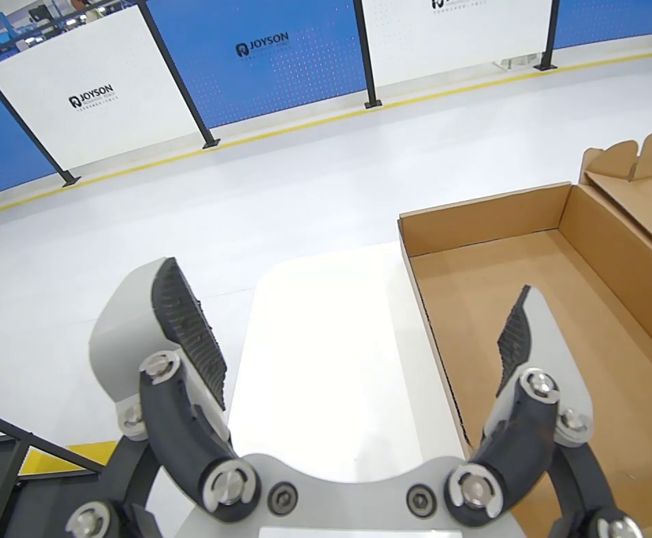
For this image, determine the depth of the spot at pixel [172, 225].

1.92 metres

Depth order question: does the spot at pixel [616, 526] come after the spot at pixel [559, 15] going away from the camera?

nope

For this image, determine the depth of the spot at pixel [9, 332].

1.56 metres

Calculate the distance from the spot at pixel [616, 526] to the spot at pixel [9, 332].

2.18 metres

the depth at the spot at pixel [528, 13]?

2.14 metres

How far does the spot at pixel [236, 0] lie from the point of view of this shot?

2.07 metres

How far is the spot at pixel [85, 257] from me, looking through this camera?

1.88 metres

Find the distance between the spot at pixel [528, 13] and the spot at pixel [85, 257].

3.29 metres

